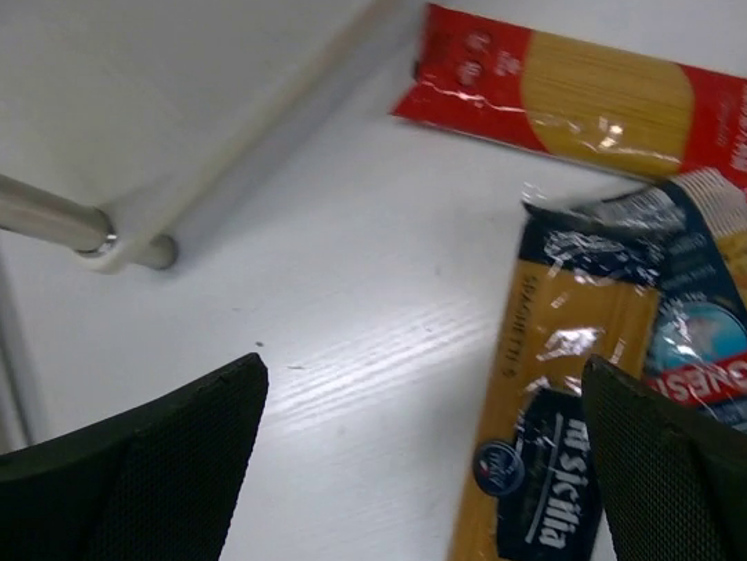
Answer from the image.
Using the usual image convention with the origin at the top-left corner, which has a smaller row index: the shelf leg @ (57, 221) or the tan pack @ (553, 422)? the shelf leg
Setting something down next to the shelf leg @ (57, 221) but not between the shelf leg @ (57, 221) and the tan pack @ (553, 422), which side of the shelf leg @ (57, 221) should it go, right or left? left
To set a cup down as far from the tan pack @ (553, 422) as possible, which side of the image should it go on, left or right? left
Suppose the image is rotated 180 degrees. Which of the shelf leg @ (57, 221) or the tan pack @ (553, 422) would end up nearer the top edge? the tan pack
